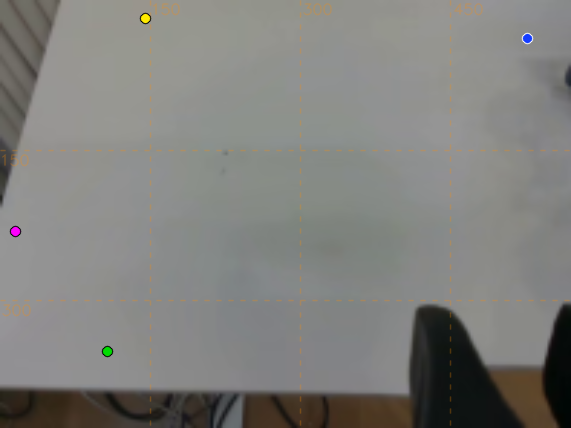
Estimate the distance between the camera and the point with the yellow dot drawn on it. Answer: About 668 mm
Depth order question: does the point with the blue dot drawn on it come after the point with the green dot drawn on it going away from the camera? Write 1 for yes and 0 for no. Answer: 1
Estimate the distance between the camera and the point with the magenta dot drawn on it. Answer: About 550 mm
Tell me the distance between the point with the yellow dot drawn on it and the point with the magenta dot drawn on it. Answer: About 299 mm
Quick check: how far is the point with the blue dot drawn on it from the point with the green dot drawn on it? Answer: About 546 mm
